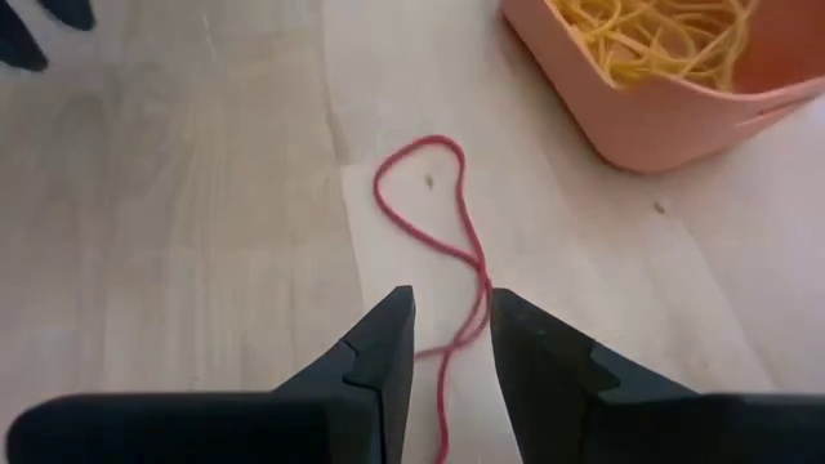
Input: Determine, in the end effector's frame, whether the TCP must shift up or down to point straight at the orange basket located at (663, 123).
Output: up
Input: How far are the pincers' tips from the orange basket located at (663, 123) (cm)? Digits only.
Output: 11.2
